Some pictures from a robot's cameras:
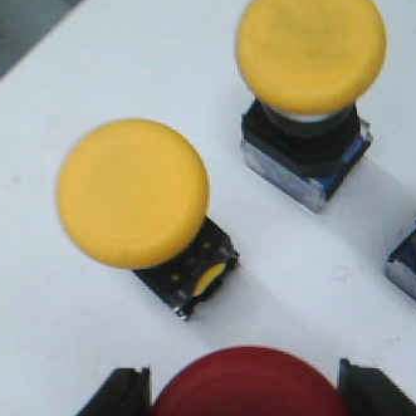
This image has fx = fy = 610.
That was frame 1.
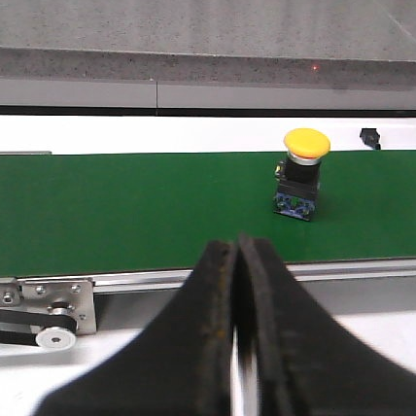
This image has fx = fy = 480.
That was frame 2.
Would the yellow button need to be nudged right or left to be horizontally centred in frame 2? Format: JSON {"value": "left"}
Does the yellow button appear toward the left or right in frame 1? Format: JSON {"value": "left"}
